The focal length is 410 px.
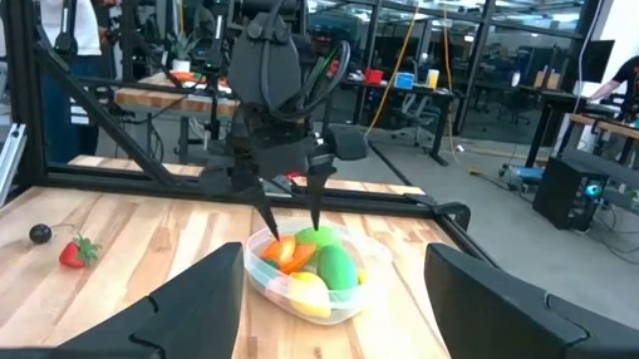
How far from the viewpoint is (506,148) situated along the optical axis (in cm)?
503.2

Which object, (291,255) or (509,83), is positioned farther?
(509,83)

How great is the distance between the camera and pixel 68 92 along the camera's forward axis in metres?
0.639

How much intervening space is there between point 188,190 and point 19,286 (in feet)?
1.035

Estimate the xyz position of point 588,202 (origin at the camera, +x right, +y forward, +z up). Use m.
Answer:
(2.069, 3.171, -0.180)

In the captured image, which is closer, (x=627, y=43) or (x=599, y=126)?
(x=599, y=126)

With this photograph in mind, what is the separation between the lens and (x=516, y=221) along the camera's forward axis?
316.0cm

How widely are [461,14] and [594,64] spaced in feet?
4.709

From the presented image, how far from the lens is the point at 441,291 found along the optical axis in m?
0.098

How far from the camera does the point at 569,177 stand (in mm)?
3217

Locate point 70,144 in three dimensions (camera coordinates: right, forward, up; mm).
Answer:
(-1024, 1645, 142)

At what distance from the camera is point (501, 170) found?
439.4 cm

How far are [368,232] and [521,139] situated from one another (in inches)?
192.66

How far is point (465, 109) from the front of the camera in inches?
189.46

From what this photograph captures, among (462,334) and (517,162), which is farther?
(517,162)

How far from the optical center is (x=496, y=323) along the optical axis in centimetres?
7.7

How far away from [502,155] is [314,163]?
16.749 ft

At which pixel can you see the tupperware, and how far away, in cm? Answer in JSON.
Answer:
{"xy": [309, 278], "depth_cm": 44.8}
